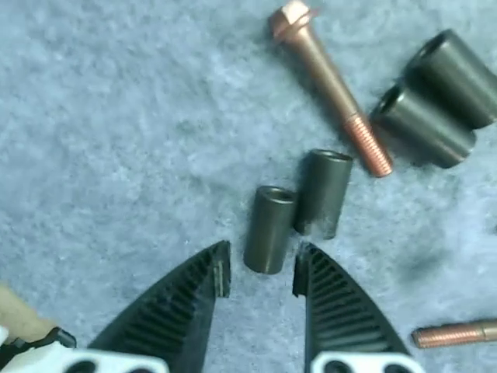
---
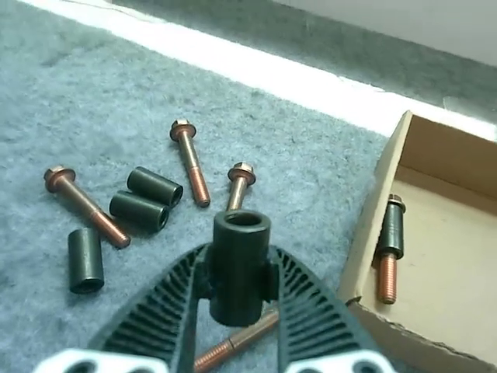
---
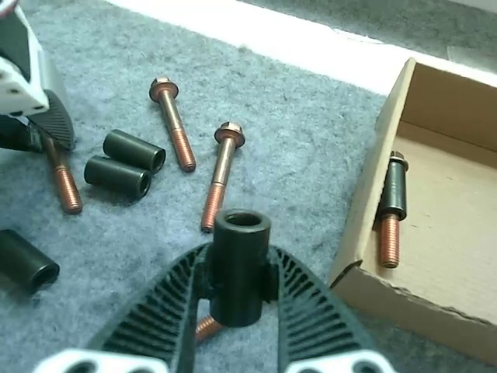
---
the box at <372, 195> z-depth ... 6.5 inches
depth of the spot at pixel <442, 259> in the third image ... 8.1 inches
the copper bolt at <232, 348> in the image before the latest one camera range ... 7.4 inches
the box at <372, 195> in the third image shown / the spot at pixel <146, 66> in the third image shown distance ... 8.1 inches
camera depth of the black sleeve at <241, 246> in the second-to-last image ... 4.5 inches
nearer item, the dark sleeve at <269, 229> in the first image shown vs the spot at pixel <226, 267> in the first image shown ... the spot at pixel <226, 267> in the first image shown
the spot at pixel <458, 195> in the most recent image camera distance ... 9.1 inches
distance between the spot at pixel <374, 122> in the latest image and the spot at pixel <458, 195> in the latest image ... 3.0 inches
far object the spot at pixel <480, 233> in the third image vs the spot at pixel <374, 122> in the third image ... the spot at pixel <374, 122> in the third image
